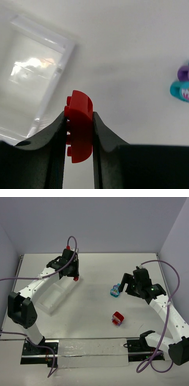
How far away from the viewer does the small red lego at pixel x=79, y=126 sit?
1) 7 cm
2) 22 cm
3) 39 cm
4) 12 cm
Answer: 4
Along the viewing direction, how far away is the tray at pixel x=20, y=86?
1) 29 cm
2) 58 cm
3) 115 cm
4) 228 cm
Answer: 1
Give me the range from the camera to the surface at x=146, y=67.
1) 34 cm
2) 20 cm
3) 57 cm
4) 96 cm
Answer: 1
